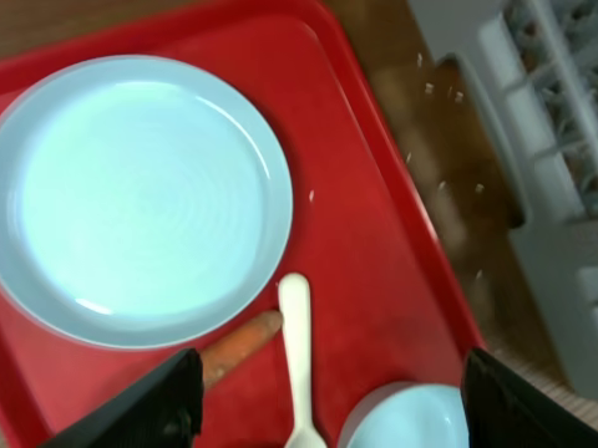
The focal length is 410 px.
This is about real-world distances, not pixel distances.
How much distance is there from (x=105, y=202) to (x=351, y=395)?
0.216 meters

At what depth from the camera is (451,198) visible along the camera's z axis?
0.319 meters

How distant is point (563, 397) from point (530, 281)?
10.4 cm

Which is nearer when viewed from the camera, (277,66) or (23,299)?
(23,299)

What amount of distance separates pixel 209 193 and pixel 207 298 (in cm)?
7.1

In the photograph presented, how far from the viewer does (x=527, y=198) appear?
0.952 feet

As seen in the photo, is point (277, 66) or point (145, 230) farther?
point (277, 66)

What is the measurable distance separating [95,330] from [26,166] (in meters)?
0.111

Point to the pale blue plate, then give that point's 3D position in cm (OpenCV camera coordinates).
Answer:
(128, 198), at (-11.1, -1.7, 27.7)

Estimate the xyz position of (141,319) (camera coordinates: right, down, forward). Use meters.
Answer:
(-0.101, 0.062, 0.271)

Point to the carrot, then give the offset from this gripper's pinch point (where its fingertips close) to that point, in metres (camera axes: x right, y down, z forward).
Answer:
[242,346], offset (-0.044, 0.046, 0.172)

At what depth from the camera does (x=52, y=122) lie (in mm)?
269

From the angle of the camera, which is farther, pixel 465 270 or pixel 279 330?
pixel 465 270

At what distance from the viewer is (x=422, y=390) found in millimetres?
257

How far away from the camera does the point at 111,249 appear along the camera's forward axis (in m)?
0.273

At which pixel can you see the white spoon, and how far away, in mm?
(297, 362), 280 mm

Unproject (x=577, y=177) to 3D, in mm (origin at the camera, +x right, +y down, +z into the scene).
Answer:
(191, -32, 259)

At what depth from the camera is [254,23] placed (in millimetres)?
302

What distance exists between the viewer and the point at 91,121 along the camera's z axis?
0.275 metres

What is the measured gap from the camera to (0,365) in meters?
0.258
